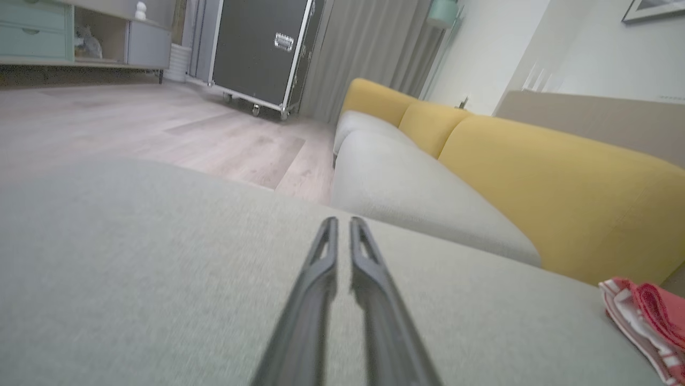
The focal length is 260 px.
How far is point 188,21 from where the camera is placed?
2902mm

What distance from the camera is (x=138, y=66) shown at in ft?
6.711

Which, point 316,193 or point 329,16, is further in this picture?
point 329,16

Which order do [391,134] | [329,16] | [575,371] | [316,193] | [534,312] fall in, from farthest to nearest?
[329,16] > [391,134] > [316,193] > [534,312] > [575,371]

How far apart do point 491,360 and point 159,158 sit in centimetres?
137.4

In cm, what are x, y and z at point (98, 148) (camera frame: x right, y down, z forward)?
(-102.5, -23.6, 106.0)

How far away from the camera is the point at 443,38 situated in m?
3.243

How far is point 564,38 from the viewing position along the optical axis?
157.3 cm

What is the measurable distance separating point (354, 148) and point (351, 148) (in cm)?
2.9

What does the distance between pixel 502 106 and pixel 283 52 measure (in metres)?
1.816

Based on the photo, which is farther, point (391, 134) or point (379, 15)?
point (379, 15)

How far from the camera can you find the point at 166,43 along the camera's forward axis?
2250 millimetres

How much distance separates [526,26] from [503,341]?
2190 mm

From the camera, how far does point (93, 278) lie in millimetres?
184

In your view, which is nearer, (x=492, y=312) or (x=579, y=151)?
(x=492, y=312)

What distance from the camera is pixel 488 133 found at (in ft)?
4.105

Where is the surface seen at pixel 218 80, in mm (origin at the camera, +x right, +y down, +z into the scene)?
(-1133, -1136, 2362)

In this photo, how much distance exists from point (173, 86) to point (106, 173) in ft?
9.090

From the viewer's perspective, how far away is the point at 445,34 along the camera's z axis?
10.555 feet

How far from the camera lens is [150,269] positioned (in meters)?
0.206

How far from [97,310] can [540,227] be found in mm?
1001

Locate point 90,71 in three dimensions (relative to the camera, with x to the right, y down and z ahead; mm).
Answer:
(-2059, -1092, 2031)

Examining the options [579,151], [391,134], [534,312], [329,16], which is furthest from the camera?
[329,16]
